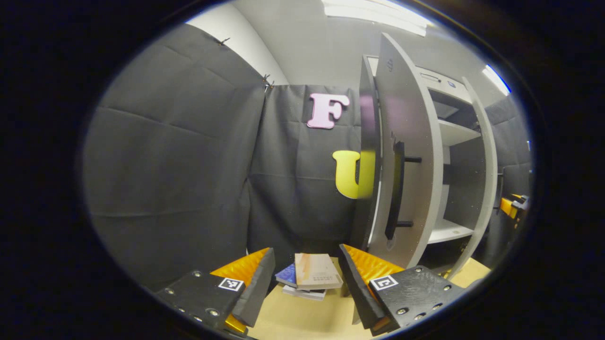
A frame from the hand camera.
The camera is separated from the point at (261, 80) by 97 cm.
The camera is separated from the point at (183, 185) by 47 cm.
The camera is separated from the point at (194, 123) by 50 cm.
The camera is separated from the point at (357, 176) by 86 cm.
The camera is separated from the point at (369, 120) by 47 cm.
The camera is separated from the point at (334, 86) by 104 cm.
